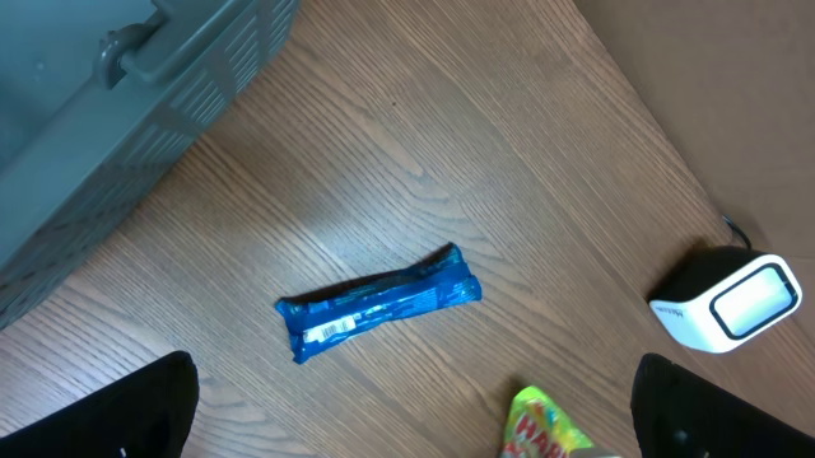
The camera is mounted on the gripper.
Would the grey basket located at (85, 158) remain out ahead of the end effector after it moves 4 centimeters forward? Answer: yep
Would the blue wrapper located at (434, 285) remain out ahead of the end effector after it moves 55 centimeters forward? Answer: nope
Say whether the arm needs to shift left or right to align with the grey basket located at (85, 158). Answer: Pretty sure it's left.
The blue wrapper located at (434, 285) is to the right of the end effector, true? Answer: yep
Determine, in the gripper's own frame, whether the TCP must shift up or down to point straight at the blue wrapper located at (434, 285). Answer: The gripper should go down.
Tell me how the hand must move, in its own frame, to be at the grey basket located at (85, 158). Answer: Move the gripper 12.7 centimeters left, 2.7 centimeters up and 8.6 centimeters forward.
